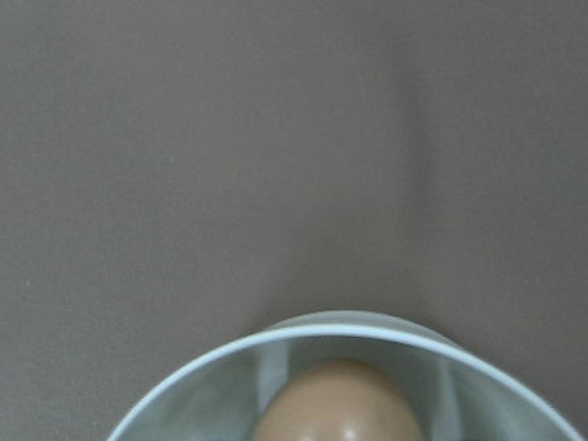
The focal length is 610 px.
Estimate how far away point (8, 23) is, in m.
0.176
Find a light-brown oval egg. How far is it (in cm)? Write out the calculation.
Location: (341, 407)
Opposite edges: (268, 406), (408, 406)
Size in pixels = 408 - 268 = 140 px
Real size: about 3.3 cm
Distance from the camera = focal length * real size / size in pixels = 610 * 3.3 / 140 = 14.4 cm
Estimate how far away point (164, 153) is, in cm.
17.2
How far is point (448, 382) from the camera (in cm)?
15.8
